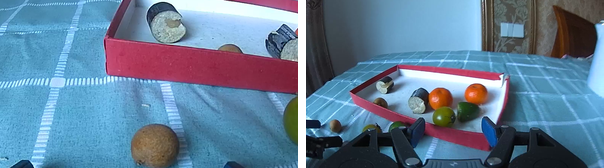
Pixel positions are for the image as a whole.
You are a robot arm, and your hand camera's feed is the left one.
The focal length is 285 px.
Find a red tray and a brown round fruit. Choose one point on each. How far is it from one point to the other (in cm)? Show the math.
Red tray: at (213, 69), depth: about 21.5 cm
Brown round fruit: at (155, 146), depth: about 15.1 cm
Offset in the image plane: about 7.0 cm
Depth offset = 21.5 - 15.1 = 6.4 cm
Straight-line distance = sqrt(offset in the image plane^2 + depth offset^2) = sqrt(7.0^2 + 6.4^2) = 9.5 cm
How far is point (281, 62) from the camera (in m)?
0.20
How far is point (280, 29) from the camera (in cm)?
25.0
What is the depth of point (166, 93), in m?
0.22
